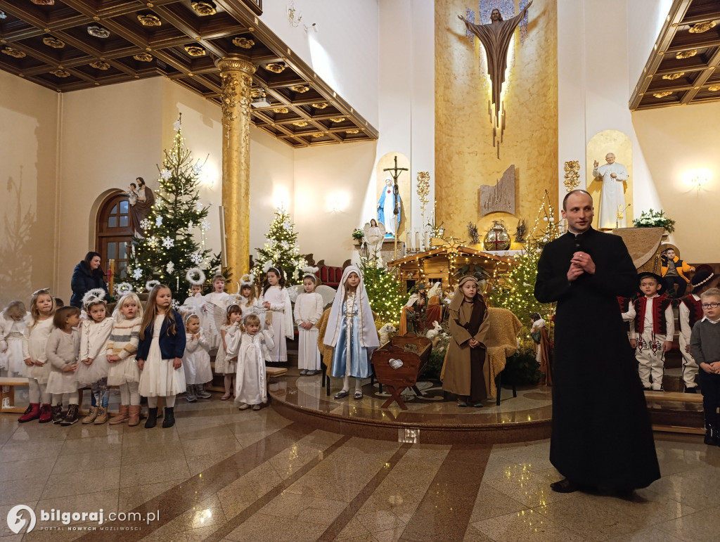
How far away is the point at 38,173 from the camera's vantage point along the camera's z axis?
11984mm

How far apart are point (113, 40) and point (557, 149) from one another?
1289 centimetres

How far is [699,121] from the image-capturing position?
46.2ft

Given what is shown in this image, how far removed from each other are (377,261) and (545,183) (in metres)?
7.78

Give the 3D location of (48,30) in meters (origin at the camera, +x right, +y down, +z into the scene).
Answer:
(-6.17, -4.76, 9.66)

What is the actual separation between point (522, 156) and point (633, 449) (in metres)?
15.0

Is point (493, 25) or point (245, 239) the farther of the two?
point (493, 25)

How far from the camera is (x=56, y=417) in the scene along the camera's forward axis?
605 centimetres

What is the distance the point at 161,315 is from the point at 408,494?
144 inches

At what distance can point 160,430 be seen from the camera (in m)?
5.71

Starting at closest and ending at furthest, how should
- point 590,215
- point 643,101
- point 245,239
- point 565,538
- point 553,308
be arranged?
point 565,538
point 590,215
point 553,308
point 245,239
point 643,101

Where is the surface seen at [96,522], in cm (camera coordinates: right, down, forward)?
(-187, 179, 347)

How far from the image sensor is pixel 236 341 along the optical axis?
6.72 meters

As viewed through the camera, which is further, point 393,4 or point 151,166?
point 393,4

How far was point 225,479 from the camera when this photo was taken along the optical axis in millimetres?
4203

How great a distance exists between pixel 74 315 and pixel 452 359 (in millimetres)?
4751

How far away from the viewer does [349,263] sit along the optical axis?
49.9ft

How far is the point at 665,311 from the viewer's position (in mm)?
6543

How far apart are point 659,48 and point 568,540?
1173cm

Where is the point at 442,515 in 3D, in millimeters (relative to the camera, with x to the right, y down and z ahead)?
(594, 1758, 3508)

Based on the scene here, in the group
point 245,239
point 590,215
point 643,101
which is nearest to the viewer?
point 590,215

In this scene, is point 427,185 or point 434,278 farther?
point 427,185

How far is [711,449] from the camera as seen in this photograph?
493cm
